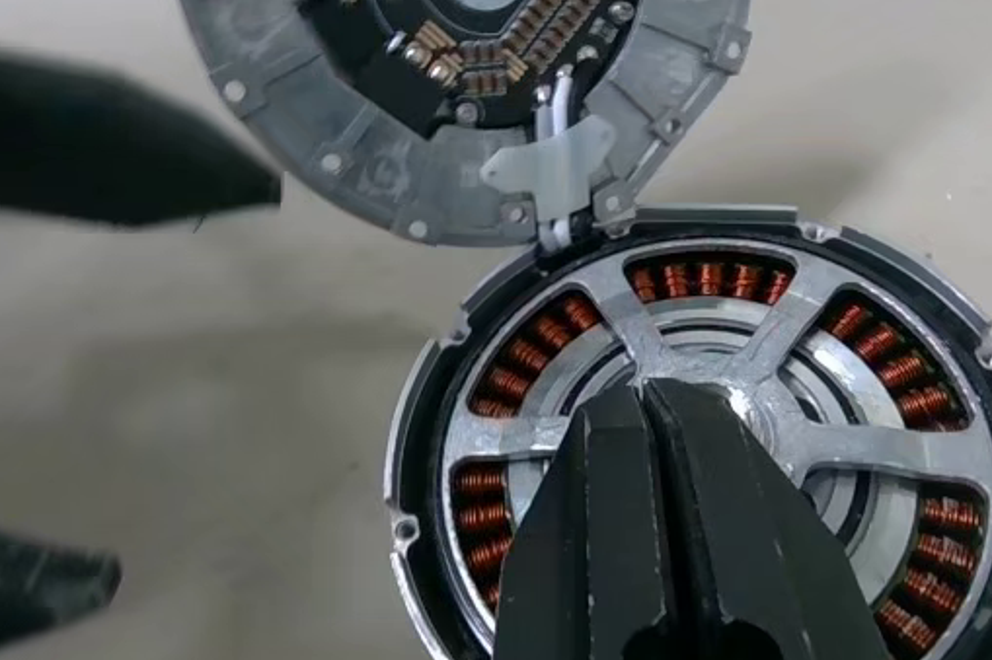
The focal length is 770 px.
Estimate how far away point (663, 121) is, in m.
0.127
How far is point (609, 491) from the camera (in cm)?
7.2
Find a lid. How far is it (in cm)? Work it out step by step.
Location: (472, 45)
Opposite edges: (203, 53), (745, 53)
Size in pixels = 745 - 203 = 542 px
Actual size ≈ 8.6 cm
Distance = focal length × actual size / size in pixels = 770 × 8.6 / 542 = 12.2 cm
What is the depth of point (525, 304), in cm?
12.2
